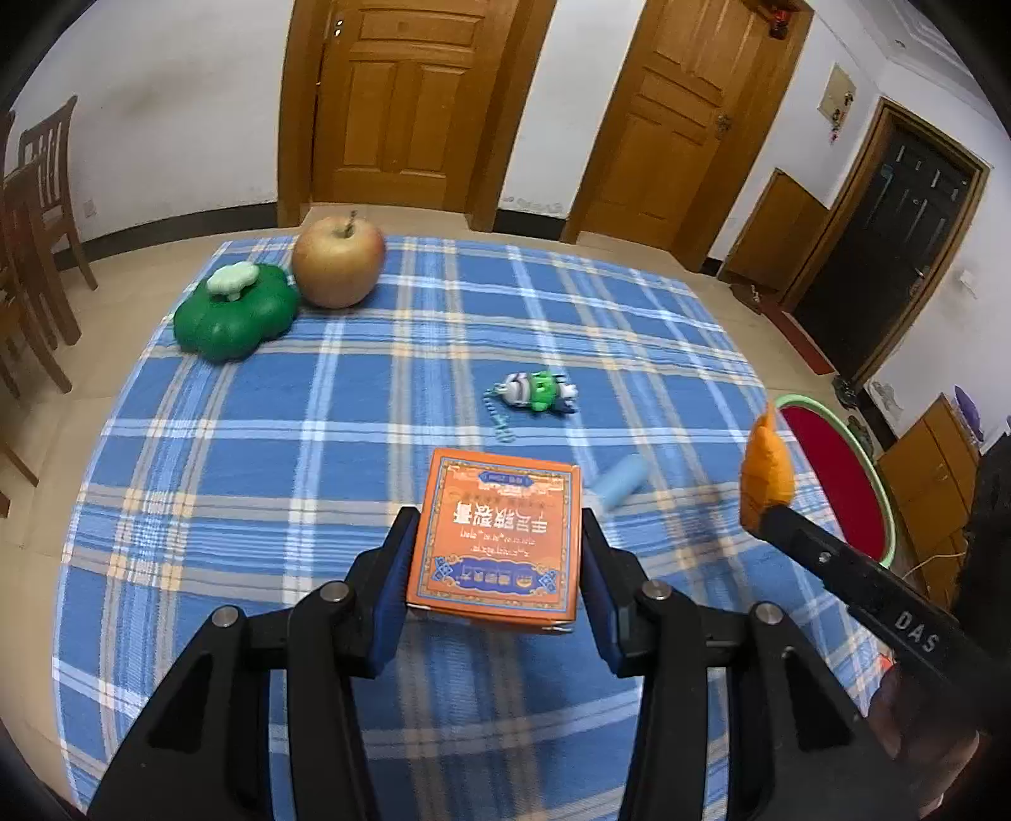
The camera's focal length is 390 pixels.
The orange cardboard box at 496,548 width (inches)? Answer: 1.7 in.
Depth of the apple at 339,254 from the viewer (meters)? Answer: 0.221 m.
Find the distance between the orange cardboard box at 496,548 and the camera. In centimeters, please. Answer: 9.9 cm.
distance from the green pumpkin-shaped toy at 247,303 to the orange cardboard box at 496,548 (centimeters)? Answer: 22.5 cm.
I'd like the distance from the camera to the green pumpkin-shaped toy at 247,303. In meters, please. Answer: 0.207 m.
